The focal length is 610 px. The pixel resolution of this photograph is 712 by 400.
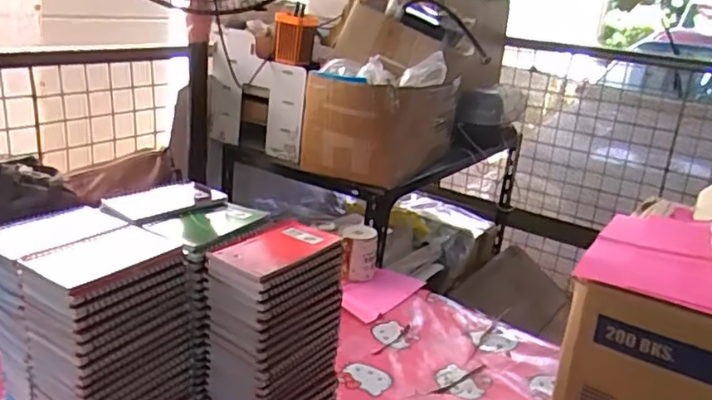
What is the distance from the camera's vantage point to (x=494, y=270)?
1845 mm

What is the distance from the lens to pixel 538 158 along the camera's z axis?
6.227 feet

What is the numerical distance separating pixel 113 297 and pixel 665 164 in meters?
1.598

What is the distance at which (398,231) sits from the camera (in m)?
1.544

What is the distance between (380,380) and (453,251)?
73.6cm

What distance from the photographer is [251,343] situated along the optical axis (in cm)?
62.8

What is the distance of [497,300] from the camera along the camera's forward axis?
1765 millimetres

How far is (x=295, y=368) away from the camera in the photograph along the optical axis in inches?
26.32

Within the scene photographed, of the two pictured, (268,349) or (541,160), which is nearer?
(268,349)

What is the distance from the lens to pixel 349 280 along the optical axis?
119.4 cm

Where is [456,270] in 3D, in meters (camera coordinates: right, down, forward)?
(0.266, 0.187, 1.594)

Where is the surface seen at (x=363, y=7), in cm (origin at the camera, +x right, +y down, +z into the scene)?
(1.7, -41.6, 131.0)

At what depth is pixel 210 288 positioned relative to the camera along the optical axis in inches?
25.31

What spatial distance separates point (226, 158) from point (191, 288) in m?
0.898

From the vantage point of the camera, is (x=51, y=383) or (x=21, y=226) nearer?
(x=51, y=383)

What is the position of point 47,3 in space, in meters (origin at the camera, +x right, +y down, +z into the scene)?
(-1.244, -0.792, 2.442)

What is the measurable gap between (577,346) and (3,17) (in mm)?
2286

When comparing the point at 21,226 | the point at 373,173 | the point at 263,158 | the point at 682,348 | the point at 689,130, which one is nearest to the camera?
the point at 682,348

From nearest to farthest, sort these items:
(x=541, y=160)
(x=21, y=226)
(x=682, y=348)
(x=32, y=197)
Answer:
(x=682, y=348), (x=21, y=226), (x=32, y=197), (x=541, y=160)

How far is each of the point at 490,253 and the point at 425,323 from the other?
829 mm

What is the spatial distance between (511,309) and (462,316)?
2.239 feet

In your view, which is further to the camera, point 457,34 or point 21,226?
point 457,34

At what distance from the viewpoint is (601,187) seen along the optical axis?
1833 mm
